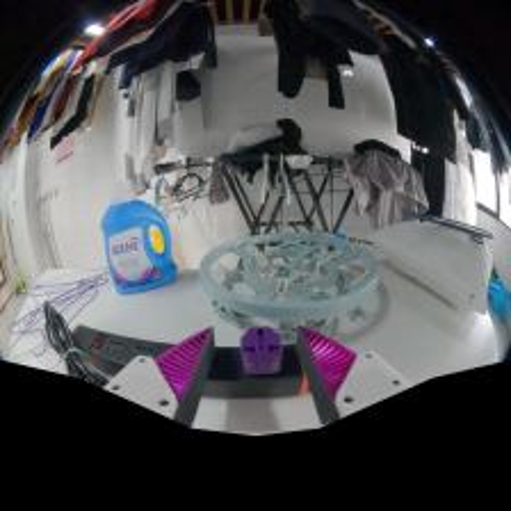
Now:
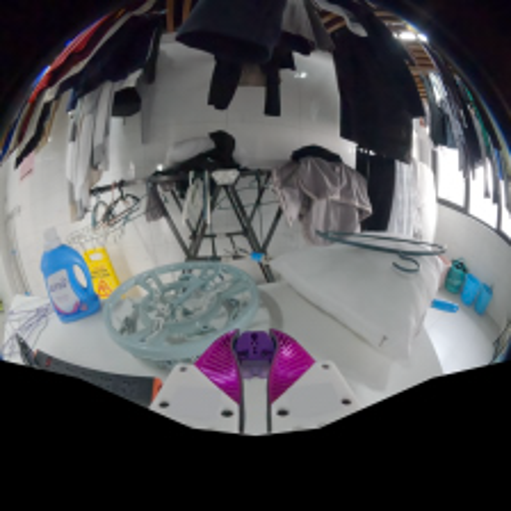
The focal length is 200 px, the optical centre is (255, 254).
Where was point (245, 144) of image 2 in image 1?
[306, 136]
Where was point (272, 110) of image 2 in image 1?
[336, 103]
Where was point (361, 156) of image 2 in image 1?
[415, 153]
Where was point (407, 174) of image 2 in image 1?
[453, 174]
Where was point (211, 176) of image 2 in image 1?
[284, 160]
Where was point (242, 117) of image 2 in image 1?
[302, 109]
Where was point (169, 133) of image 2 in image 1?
[231, 120]
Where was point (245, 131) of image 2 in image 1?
[306, 122]
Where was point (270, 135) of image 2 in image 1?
[329, 128]
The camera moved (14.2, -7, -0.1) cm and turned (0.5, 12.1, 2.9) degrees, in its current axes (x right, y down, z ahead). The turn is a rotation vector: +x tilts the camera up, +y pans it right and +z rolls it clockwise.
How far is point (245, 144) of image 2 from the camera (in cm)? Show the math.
In image 1: (306, 136)
Lens distortion: too large to triangulate
Estimated depth ≈ 132.8 cm
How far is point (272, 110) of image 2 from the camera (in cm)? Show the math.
In image 1: (336, 103)
Lens distortion: too large to triangulate
Estimated depth ≈ 85.8 cm
